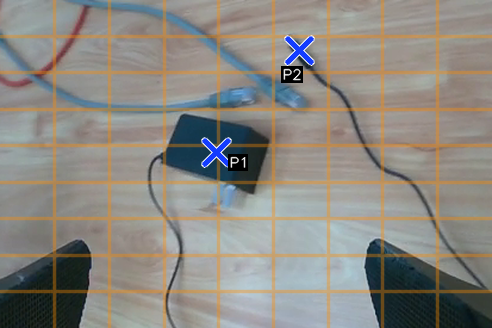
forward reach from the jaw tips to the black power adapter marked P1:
6.0 inches
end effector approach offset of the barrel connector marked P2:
8.3 inches
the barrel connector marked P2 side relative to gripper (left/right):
Right
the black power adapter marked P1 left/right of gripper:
Left
